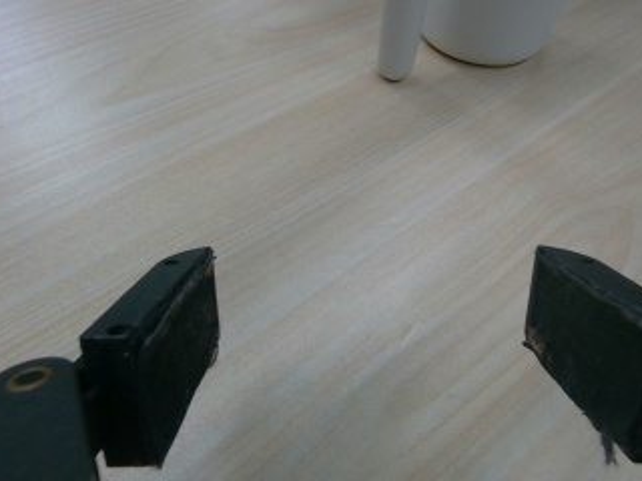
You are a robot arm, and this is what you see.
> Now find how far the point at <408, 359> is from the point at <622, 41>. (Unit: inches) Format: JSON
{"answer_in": 9.5}
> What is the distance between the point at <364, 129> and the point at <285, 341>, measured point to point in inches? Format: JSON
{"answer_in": 4.1}
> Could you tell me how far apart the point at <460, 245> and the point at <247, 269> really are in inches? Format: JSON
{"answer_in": 3.0}
